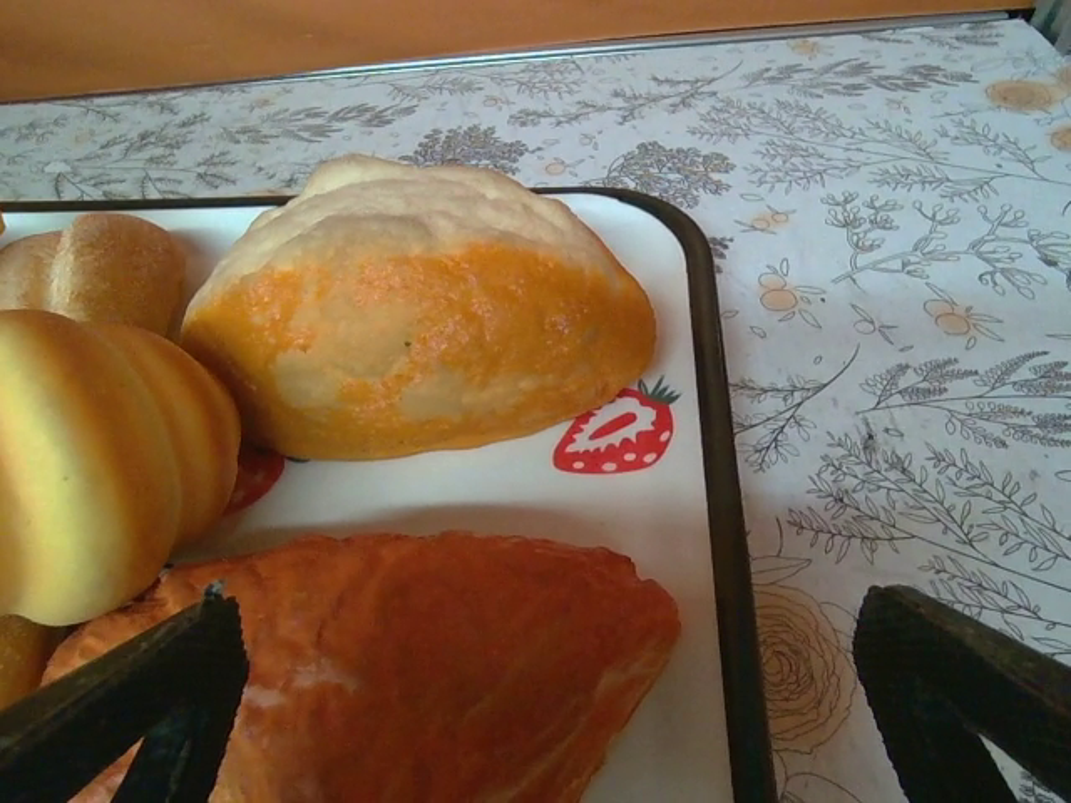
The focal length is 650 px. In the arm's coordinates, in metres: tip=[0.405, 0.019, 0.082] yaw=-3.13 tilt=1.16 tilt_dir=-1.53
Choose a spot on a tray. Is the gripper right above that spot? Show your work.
Tray: pixel (660, 506)
Where the gripper would land: (564, 700)
Gap right in the image: about 0.027 m
Gap up in the image: about 0.059 m
Image right, in the arm's axes = (cos(yaw), sin(yaw)) = (cos(-3.13), sin(-3.13)) = (-1.000, -0.012)
Image up, in the arm's axes = (-sin(yaw), cos(yaw)) = (0.012, -1.000)
Move = gap right * image right + gap up * image up = 0.027 * (-1.000, -0.012) + 0.059 * (0.012, -1.000) = (-0.026, -0.059) m
New position = tip + move = (0.405, 0.019) + (-0.026, -0.059) = (0.379, -0.040) m
Distance to move = sqrt((-0.026)^2 + (-0.059)^2) = 0.064 m
Lined up (within 0.02 m)? 0.064 >= 0.02, so no
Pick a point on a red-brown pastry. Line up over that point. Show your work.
Red-brown pastry: pixel (452, 668)
Where the gripper would land: (564, 700)
Gap right in the image: about -0.021 m
Gap up in the image: about 0.003 m
Image right, in the arm's axes = (cos(yaw), sin(yaw)) = (cos(-3.13), sin(-3.13)) = (-1.000, -0.012)
Image up, in the arm's axes = (-sin(yaw), cos(yaw)) = (0.012, -1.000)
Move = gap right * image right + gap up * image up = -0.021 * (-1.000, -0.012) + 0.003 * (0.012, -1.000) = (0.021, -0.003) m
New position = tip + move = (0.405, 0.019) + (0.021, -0.003) = (0.426, 0.016) m
Distance to move = sqrt(0.021^2 + (-0.003)^2) = 0.021 m
Already lined up (within 0.02 m)? 0.021 >= 0.02, so no
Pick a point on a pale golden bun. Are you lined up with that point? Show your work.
Pale golden bun: pixel (407, 310)
Where the gripper would land: (564, 700)
Gap right in the image: about -0.037 m
Gap up in the image: about 0.089 m
Image right, in the arm's axes = (cos(yaw), sin(yaw)) = (cos(-3.13), sin(-3.13)) = (-1.000, -0.012)
Image up, in the arm's axes = (-sin(yaw), cos(yaw)) = (0.012, -1.000)
Move = gap right * image right + gap up * image up = -0.037 * (-1.000, -0.012) + 0.089 * (0.012, -1.000) = (0.038, -0.089) m
New position = tip + move = (0.405, 0.019) + (0.038, -0.089) = (0.443, -0.070) m
Distance to move = sqrt(0.038^2 + (-0.089)^2) = 0.097 m
Lined up (within 0.02 m)? 0.097 >= 0.02, so no
